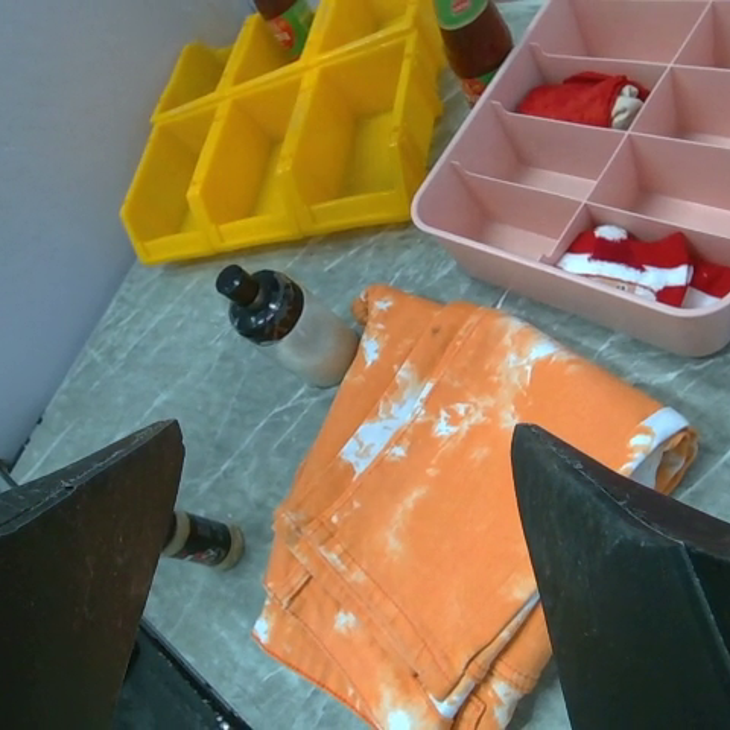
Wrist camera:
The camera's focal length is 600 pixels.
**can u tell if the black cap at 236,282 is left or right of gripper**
Left, that's it.

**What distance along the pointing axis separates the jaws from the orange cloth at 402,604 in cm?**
4.7 cm more.

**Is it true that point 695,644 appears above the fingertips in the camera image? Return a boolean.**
False.

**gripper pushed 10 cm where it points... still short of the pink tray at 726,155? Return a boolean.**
True

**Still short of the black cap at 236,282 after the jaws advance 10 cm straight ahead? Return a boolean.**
True

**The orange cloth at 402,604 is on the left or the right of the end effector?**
I'd say right.

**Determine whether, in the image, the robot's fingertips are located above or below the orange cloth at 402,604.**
The robot's fingertips appear above the orange cloth at 402,604 in the image.

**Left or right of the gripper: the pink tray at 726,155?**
Right, as far as I can tell.

